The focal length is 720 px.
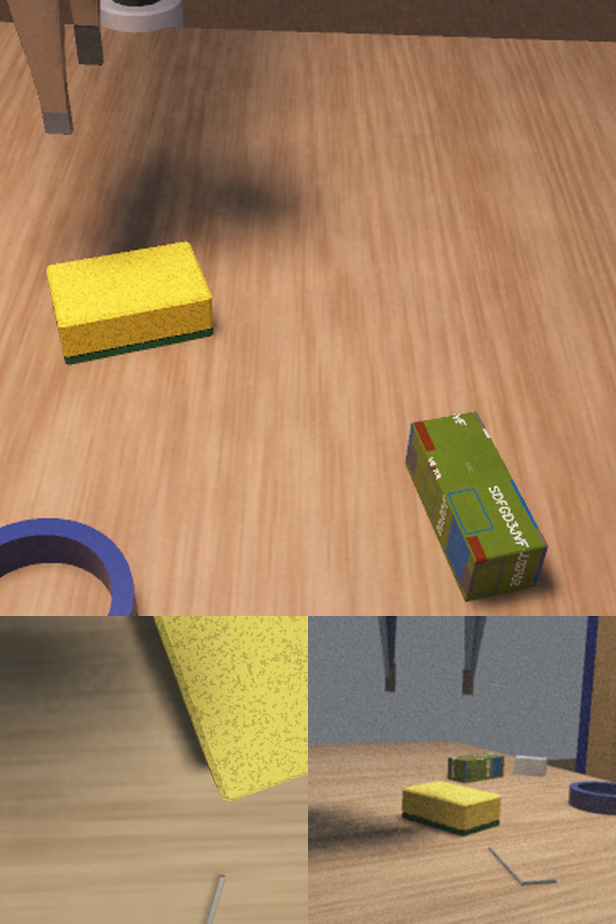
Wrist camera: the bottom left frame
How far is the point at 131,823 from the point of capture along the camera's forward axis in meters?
0.27

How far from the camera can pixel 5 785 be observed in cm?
26.5

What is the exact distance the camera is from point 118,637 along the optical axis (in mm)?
251

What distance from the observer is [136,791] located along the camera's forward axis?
0.882ft

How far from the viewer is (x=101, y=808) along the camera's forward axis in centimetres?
27.0

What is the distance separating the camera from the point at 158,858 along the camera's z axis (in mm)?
278

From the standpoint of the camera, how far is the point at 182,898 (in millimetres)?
284

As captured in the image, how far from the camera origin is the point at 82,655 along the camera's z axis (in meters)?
0.25

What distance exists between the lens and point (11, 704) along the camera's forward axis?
25.6cm

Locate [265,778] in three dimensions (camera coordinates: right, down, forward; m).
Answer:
(0.035, 0.003, 0.233)
